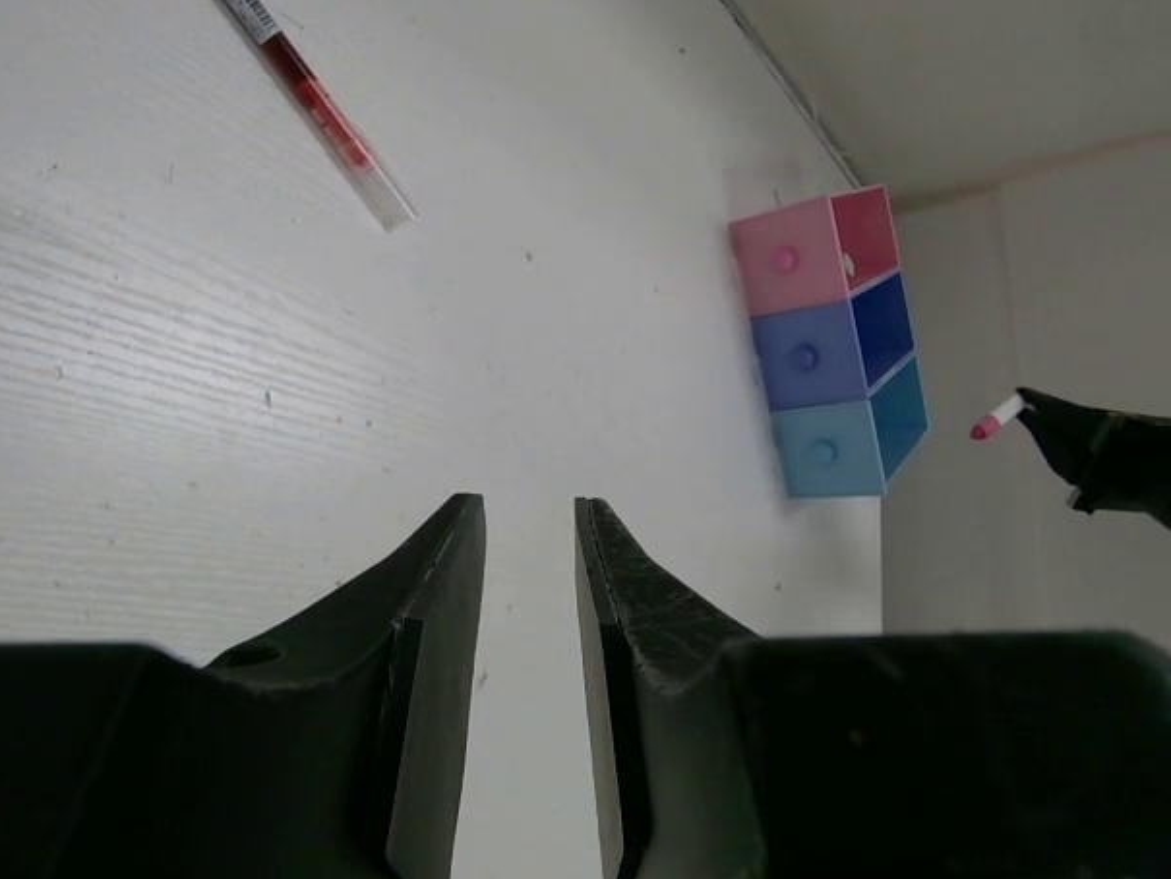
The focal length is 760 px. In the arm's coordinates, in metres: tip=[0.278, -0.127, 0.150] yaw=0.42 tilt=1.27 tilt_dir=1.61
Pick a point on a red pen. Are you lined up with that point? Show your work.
Red pen: at (386, 202)
Spot straight below the gripper: (191, 537)
Gap right in the image ≈ 0.066 m
Gap up in the image ≈ 0.141 m
Image right, in the arm's axes = (cos(yaw), sin(yaw)) = (cos(0.42), sin(0.42)) = (0.913, 0.408)
Image up, in the arm's axes = (-sin(yaw), cos(yaw)) = (-0.408, 0.913)
Move = gap right × image right + gap up × image up = 0.066 × (0.913, 0.408) + 0.141 × (-0.408, 0.913) = (0.003, 0.156) m
Target = tip + move = (0.278, -0.127) + (0.003, 0.156) = (0.281, 0.029) m
Length of the move = √(0.003² + 0.156²) = 0.156 m
Lined up (within 0.02 m)? 0.156 ≥ 0.02, so no
